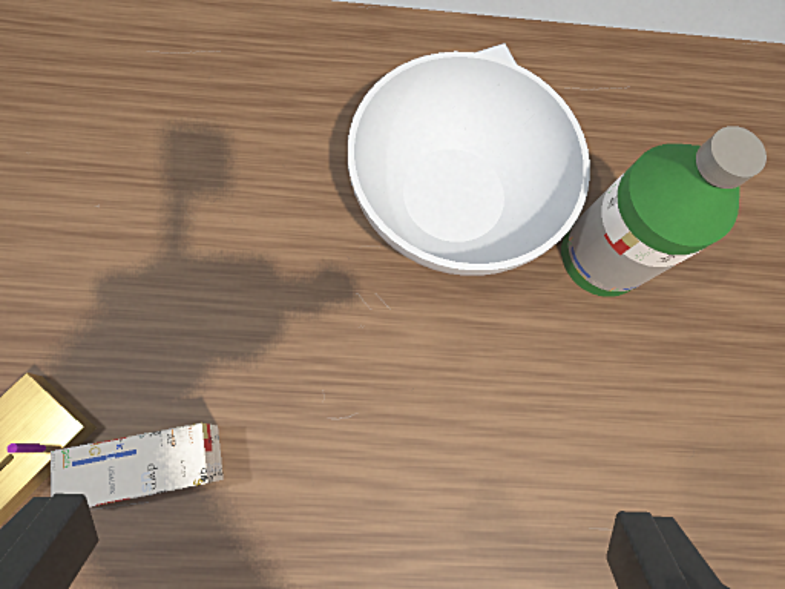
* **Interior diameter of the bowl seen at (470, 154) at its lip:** 162 mm
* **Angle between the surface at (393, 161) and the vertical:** 50 degrees
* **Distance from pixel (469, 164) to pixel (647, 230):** 164 mm
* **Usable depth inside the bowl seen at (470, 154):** 61 mm
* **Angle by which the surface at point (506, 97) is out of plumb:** 24 degrees
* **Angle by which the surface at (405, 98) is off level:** 64 degrees
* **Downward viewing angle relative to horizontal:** 73 degrees
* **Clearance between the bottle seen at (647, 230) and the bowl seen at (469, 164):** 10 mm
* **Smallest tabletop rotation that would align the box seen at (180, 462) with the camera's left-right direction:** 11 degrees
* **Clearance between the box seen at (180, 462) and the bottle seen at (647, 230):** 286 mm
